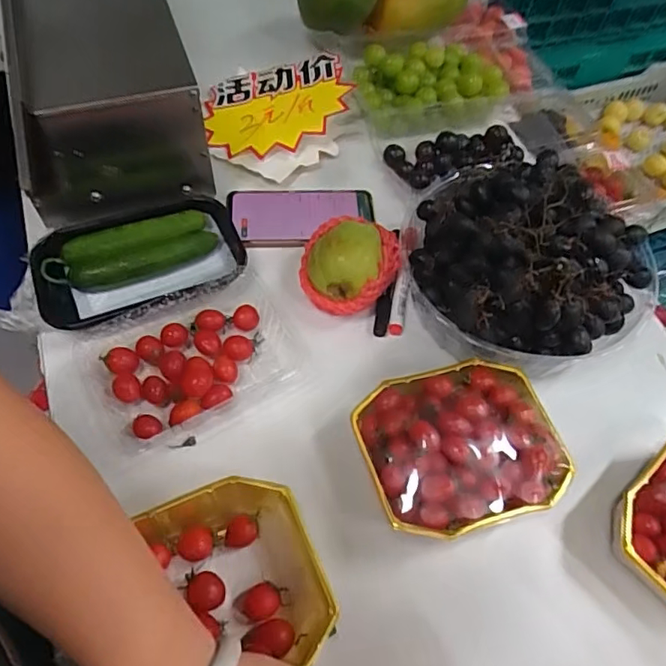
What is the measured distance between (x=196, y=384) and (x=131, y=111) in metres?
0.309

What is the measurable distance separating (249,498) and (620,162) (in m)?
0.661

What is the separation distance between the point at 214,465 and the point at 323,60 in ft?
1.658

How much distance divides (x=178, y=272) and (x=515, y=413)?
0.349 meters

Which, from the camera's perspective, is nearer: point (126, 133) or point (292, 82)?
point (126, 133)

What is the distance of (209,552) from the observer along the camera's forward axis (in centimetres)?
41.2

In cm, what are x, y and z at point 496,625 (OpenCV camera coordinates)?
(12.6, 22.4, 41.7)

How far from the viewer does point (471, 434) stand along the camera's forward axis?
16.82 inches

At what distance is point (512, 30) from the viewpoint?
0.896 metres

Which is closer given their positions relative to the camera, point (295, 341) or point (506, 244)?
point (506, 244)

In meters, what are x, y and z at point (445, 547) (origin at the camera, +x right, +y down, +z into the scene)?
(0.092, 0.175, 0.441)

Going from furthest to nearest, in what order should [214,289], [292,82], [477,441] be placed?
[292,82] → [214,289] → [477,441]

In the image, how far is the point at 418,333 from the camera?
1.753ft

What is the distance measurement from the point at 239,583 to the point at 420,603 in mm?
140

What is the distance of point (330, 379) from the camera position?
508mm

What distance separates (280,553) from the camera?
0.407 meters

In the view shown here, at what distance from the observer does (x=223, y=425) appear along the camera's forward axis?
47.7 centimetres

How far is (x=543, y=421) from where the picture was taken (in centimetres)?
43.6

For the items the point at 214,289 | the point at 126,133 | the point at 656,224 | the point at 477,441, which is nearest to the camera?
the point at 477,441

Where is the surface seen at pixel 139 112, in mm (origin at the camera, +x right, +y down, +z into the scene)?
(-198, -226, 556)

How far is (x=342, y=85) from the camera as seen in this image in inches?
25.68

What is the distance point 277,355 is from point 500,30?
0.708 m

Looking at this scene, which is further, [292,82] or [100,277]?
[292,82]
